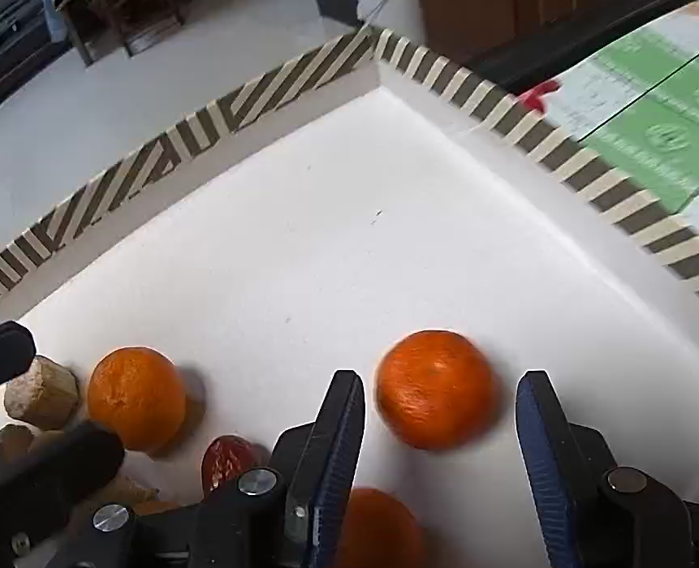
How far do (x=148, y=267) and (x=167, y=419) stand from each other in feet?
0.273

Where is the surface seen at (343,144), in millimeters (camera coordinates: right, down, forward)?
(-4, -63, 222)

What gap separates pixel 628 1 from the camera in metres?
0.266

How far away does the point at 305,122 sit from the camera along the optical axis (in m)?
0.234

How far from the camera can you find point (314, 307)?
0.176 metres

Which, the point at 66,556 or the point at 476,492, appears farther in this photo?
the point at 476,492

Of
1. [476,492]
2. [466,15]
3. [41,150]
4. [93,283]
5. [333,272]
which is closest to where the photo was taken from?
[476,492]

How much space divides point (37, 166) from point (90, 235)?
2527 mm

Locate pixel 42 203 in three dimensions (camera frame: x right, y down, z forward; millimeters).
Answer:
(-1382, -331, 1910)

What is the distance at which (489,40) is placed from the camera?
4.446ft

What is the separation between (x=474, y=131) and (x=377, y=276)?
71mm

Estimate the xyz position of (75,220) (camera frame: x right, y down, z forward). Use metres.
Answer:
(-0.124, -0.026, 0.200)

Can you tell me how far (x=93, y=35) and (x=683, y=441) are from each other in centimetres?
397.1

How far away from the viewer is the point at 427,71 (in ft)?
0.647

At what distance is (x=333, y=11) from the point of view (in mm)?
2074

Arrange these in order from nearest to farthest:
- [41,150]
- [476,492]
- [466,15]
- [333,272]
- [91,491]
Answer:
[91,491] → [476,492] → [333,272] → [466,15] → [41,150]

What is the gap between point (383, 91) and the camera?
0.237 meters

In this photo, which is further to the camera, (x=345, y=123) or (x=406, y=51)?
(x=345, y=123)

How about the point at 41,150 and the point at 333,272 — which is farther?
the point at 41,150

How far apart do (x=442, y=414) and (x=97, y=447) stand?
8.7 centimetres

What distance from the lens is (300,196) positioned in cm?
21.0

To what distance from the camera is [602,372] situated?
0.447ft

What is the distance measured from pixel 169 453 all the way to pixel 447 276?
0.376 feet
